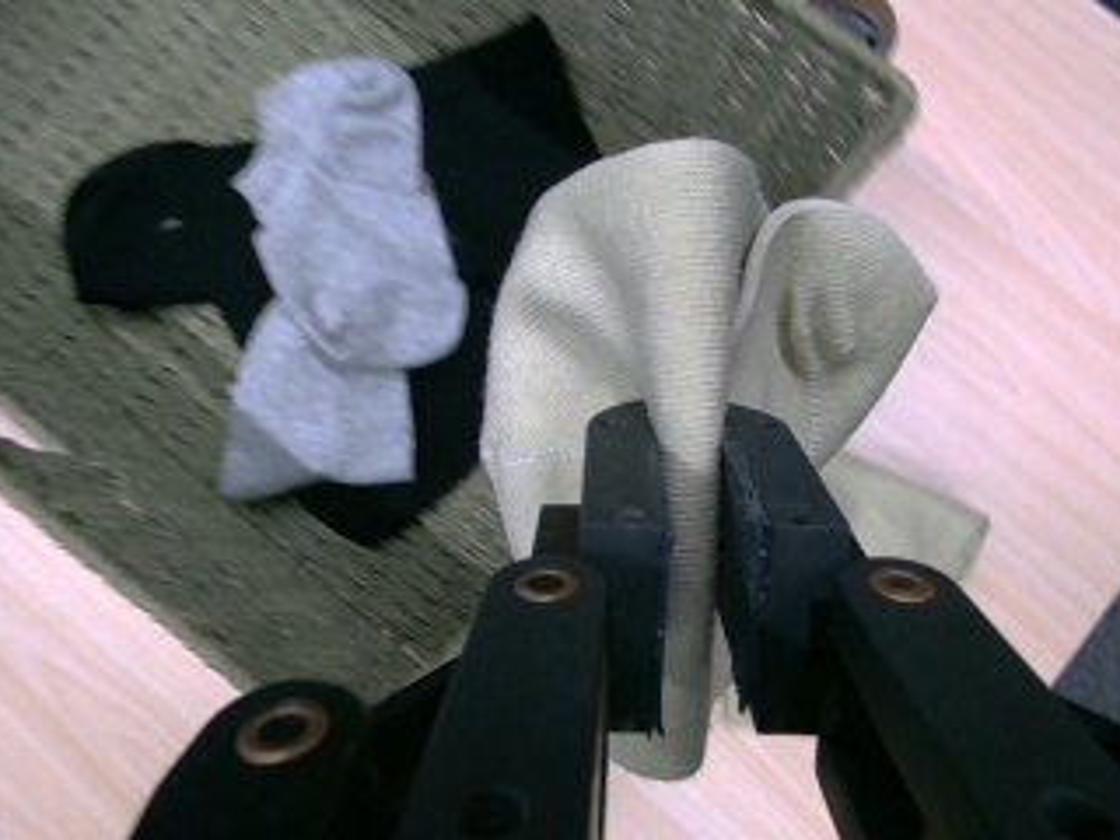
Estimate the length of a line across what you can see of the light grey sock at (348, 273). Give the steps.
True size ≈ 18.0 cm
Opposite edges: (338, 482), (359, 59)
Apparent size = √((359 − 338)² + (482 − 59)²) = 424 px
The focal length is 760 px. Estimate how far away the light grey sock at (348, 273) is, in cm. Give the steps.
Distance = focal length × true size ÷ apparent size = 760 × 18.0 ÷ 424 = 32.3 cm
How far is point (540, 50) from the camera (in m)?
0.336
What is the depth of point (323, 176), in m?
0.318
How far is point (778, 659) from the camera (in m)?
0.075
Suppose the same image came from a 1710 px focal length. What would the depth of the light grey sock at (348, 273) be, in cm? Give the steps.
Distance = focal length × true size ÷ apparent size = 1710 × 18.0 ÷ 424 = 72.6 cm
